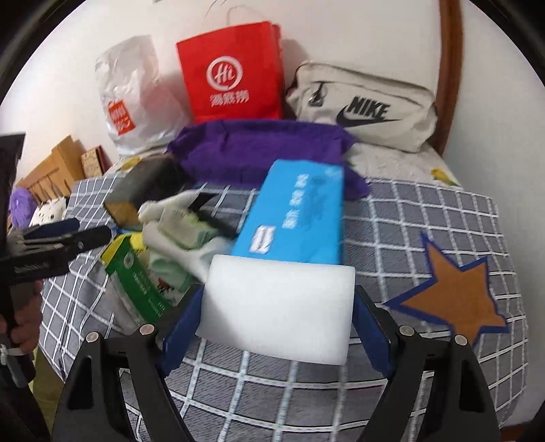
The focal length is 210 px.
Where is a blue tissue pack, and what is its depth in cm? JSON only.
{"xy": [294, 218], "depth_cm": 18.1}
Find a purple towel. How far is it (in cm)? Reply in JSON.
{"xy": [233, 152], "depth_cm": 38.3}
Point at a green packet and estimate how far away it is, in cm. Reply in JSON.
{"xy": [125, 267], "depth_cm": 18.2}
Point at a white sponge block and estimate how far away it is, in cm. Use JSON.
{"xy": [279, 309], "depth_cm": 9.6}
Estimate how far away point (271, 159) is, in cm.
35.6
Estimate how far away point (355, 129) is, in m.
0.381
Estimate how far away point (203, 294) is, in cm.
10.4
